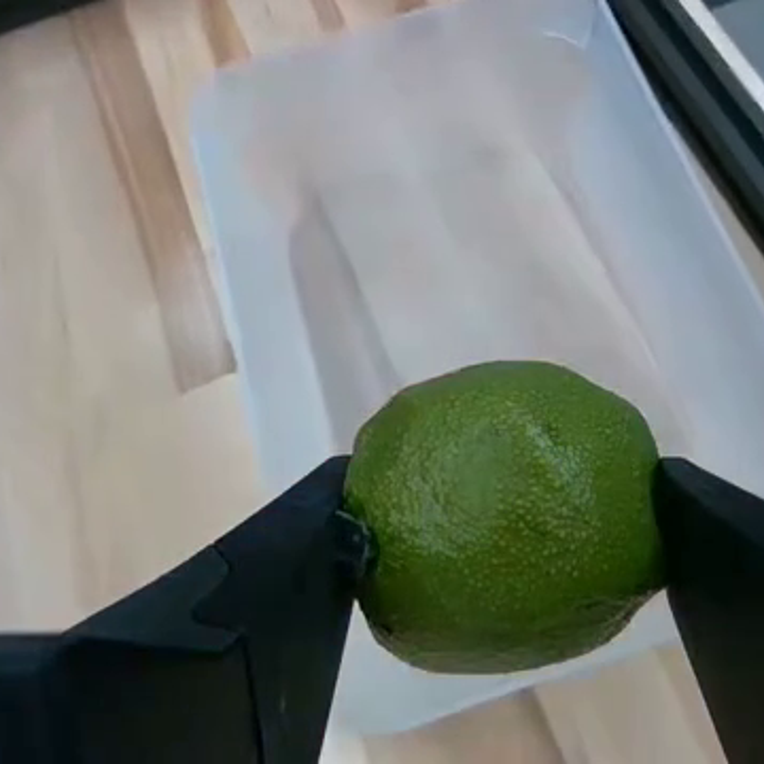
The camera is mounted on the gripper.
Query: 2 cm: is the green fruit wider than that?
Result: yes
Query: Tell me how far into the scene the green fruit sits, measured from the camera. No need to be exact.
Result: approx. 9 cm
